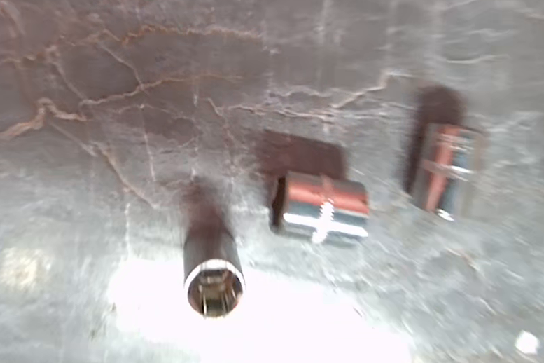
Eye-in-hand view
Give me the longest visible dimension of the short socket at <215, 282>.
around 2.7 cm
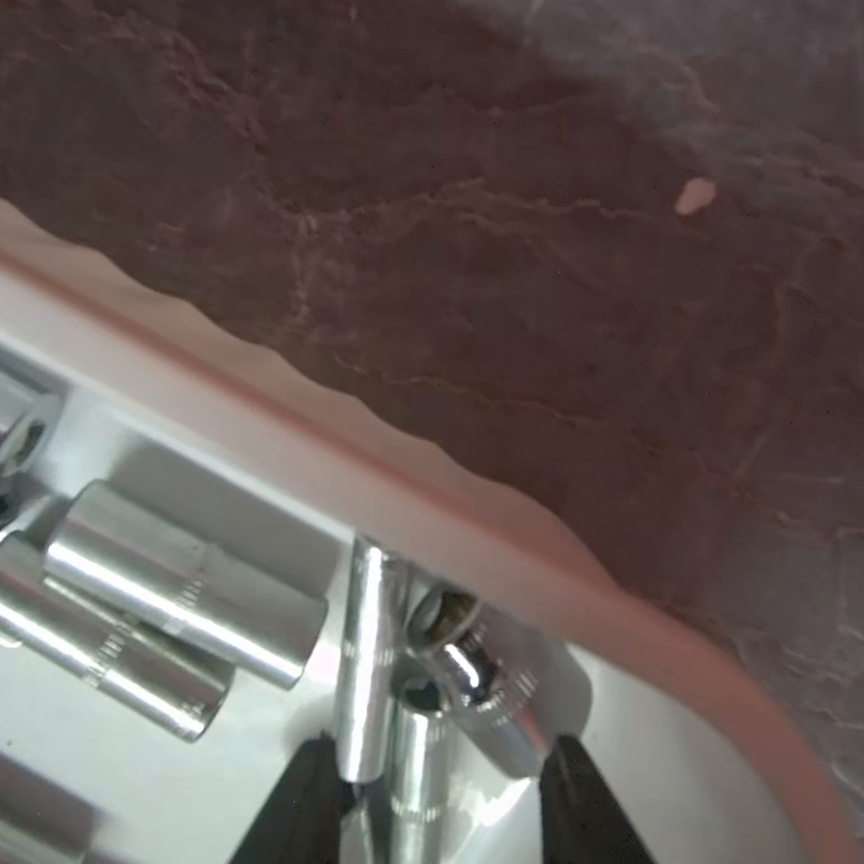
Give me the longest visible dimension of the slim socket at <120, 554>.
around 5.0 cm
